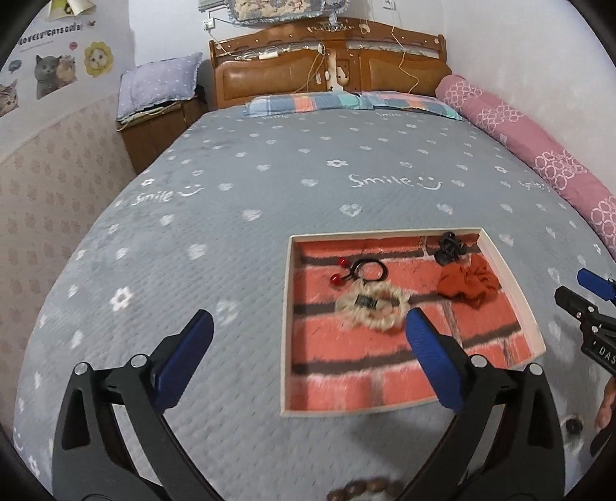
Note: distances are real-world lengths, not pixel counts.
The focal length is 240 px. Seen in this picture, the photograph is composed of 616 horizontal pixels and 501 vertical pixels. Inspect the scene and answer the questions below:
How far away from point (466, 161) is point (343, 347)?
0.731m

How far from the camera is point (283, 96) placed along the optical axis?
1.207 meters

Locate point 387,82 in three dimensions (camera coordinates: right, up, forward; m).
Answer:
(0.556, 1.142, 1.318)

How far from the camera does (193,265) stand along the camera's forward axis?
0.357 metres

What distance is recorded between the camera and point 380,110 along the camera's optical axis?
111.5 cm

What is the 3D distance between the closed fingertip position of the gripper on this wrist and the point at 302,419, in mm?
156

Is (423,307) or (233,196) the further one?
(233,196)

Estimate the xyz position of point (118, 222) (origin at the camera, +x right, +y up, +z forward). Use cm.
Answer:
(-49.9, 6.1, 47.7)

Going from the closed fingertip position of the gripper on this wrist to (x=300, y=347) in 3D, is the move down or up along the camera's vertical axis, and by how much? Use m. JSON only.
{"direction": "down", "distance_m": 0.082}

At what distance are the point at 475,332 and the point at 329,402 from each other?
0.674 feet

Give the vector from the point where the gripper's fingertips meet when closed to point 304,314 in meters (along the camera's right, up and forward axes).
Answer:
(-0.004, -0.050, 0.158)

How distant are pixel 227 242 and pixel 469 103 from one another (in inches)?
60.54

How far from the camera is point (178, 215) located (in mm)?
468

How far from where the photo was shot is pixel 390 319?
0.255 meters

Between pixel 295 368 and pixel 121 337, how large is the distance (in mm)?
261

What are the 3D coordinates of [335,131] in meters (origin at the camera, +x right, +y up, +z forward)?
(0.104, 0.428, 0.821)

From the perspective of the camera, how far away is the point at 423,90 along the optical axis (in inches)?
51.08

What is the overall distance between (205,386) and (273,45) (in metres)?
1.902

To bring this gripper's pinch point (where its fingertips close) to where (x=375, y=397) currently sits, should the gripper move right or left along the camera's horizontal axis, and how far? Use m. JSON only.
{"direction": "right", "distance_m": 0.071}

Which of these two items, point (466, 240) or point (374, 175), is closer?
point (466, 240)

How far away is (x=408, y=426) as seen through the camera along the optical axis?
0.579ft

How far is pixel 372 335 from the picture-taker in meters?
0.260

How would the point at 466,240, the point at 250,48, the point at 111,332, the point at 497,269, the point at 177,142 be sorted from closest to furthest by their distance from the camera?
the point at 111,332
the point at 497,269
the point at 466,240
the point at 177,142
the point at 250,48

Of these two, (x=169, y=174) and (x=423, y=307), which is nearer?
(x=423, y=307)

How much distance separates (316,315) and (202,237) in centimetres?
25.8

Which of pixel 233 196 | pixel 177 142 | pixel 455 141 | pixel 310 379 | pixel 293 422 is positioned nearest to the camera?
pixel 293 422

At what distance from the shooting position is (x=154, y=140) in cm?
130.3
